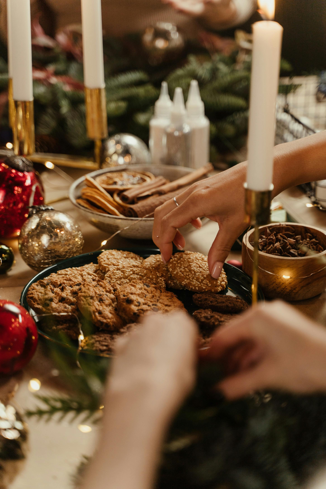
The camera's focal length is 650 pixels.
How broad is the white squeeze bottle located at (197, 127) (cm)? Answer in a sentence.

In reality, the white squeeze bottle located at (197, 127) is 3 centimetres wide.

What's the end-to-end length of the white squeeze bottle located at (197, 127) (cm)? Answer in a sentence.

The longest visible dimension of the white squeeze bottle located at (197, 127) is 15 centimetres.

I'm trying to figure out if the plate of cookies located at (130, 295) or the ceramic bowl located at (124, 222) is closer to the camera. Which? Answer in a sentence.

Of the plate of cookies located at (130, 295) and the ceramic bowl located at (124, 222), nearest the camera position is the plate of cookies.

Could you estimate how far the white squeeze bottle located at (197, 127) is from the camera (cm)? Answer in a sentence.

The white squeeze bottle located at (197, 127) is at a depth of 111 centimetres.

depth from camera for the dark green plate located at (186, 297)
Report lengths in cm. Answer in a sentence.

The dark green plate located at (186, 297) lies at roughly 76 centimetres from the camera.

